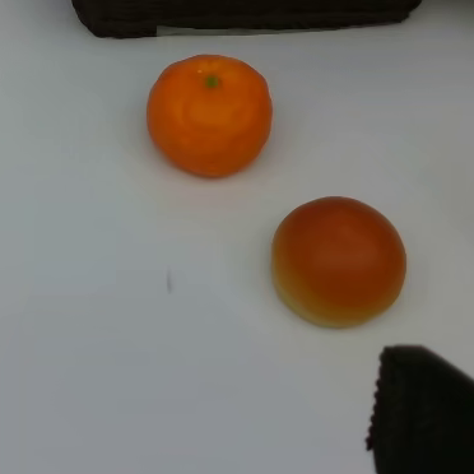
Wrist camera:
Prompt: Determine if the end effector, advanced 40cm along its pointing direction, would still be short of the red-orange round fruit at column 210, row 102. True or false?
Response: False.

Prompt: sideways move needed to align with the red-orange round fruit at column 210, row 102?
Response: The arm's lateral step to align the jaws with the red-orange round fruit at column 210, row 102 is 4.5cm right.

